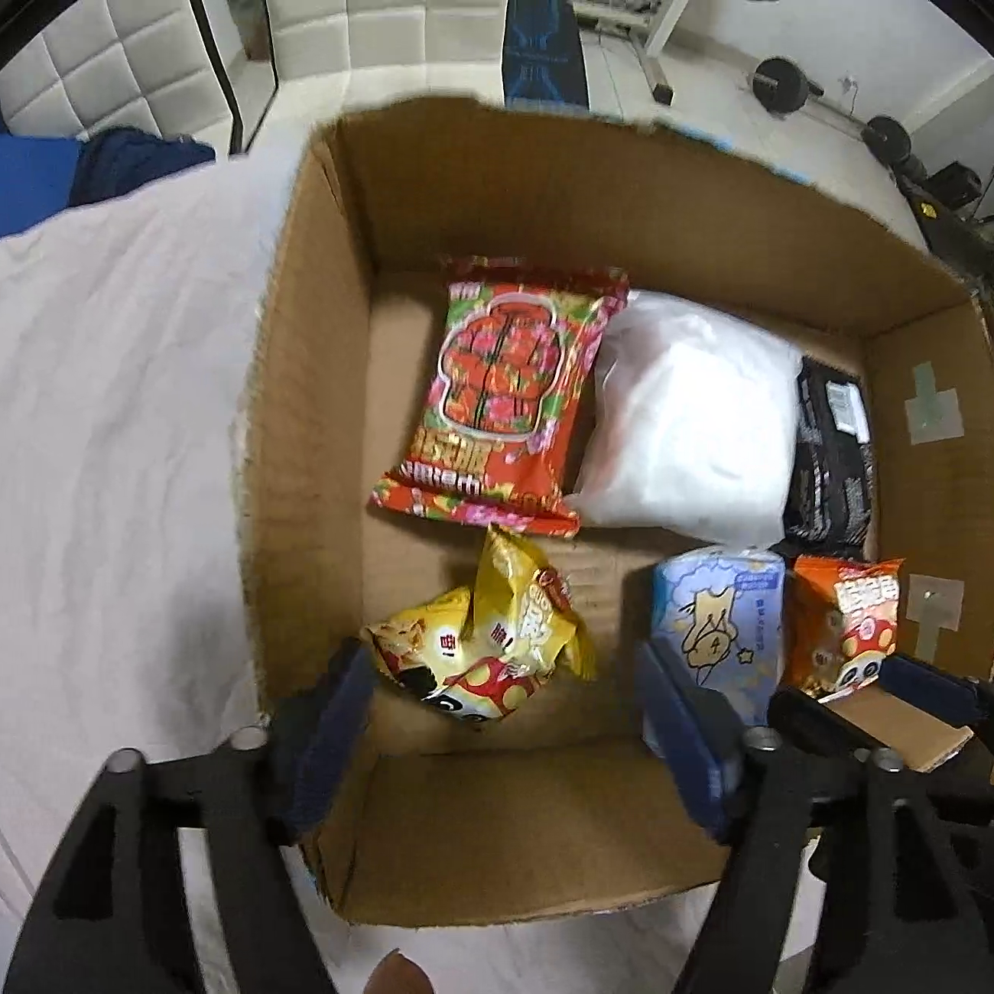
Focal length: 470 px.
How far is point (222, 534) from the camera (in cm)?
19.4
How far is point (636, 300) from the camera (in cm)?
18.2
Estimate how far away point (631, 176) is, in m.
0.13
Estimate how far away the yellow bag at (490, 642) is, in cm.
17.5
